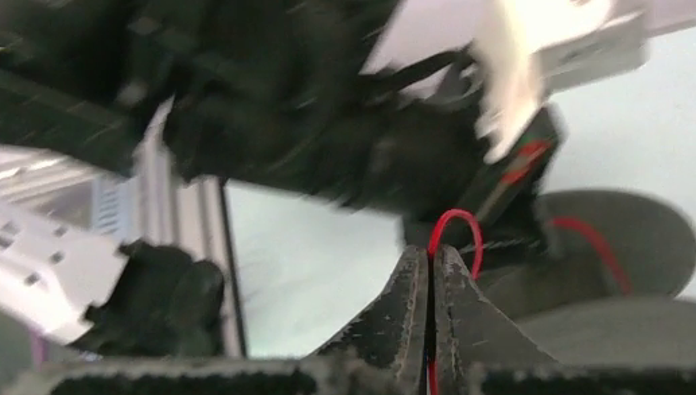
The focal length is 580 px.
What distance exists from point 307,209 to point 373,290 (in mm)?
119

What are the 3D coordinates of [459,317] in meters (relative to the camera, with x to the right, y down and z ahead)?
(0.019, 0.020, 0.094)

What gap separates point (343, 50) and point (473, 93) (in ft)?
0.265

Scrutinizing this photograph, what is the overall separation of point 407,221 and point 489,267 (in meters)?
0.060

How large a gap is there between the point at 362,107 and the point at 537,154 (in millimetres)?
70

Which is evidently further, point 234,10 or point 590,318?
point 590,318

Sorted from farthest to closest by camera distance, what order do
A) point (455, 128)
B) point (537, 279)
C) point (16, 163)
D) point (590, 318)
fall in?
point (16, 163) → point (537, 279) → point (590, 318) → point (455, 128)

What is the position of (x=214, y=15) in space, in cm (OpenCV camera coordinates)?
(-3.9, -5.5, 18.1)

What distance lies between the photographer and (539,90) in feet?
0.649

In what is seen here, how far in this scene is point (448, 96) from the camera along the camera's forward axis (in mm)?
243

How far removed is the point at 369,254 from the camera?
0.561m

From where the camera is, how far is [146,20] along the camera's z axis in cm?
19.1

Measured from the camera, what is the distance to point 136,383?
36 millimetres

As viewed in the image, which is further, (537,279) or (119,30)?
(537,279)

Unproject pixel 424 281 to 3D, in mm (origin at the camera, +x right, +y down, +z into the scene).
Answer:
(16, 17, 116)

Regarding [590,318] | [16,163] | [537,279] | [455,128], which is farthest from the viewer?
[16,163]

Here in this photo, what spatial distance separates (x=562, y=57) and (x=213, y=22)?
0.372 ft

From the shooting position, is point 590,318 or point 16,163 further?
point 16,163

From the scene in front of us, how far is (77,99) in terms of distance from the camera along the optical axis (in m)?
0.201

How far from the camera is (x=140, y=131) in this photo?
0.687 ft

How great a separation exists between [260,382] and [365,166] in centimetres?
19.1

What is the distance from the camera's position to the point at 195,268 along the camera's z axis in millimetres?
444

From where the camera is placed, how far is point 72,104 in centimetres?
20.0
